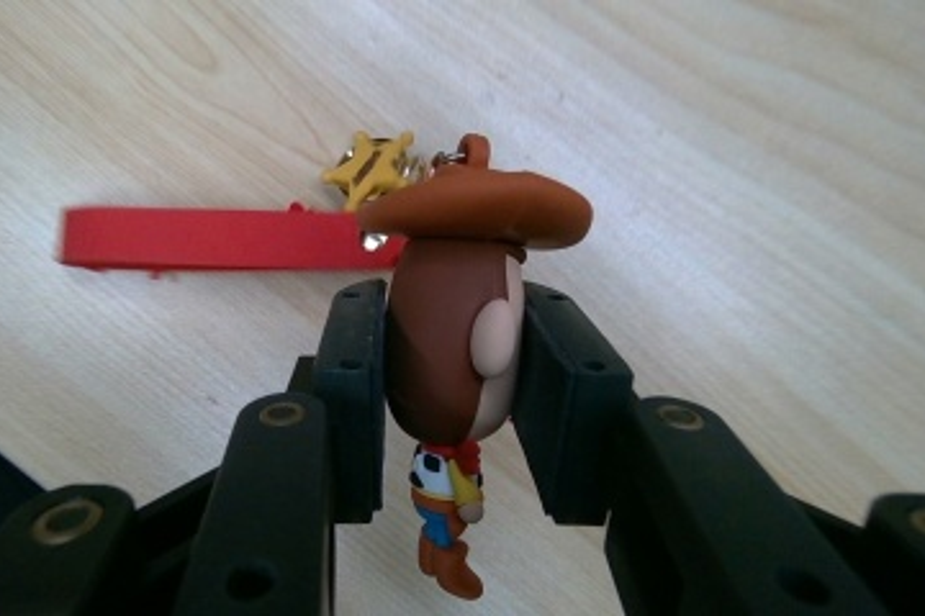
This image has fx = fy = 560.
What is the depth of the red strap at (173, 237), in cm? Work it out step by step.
Real span ~ 8.5 cm
Edges: (65, 239), (358, 235)
Apparent span = sqrt((358 - 65)**2 + (239 - 235)**2) = 293 px
Distance = focal length * real span / apparent span = 560 * 8.5 / 293 = 16.2 cm
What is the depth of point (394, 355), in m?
0.096
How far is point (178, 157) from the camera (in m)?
0.172
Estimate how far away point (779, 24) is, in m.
0.177
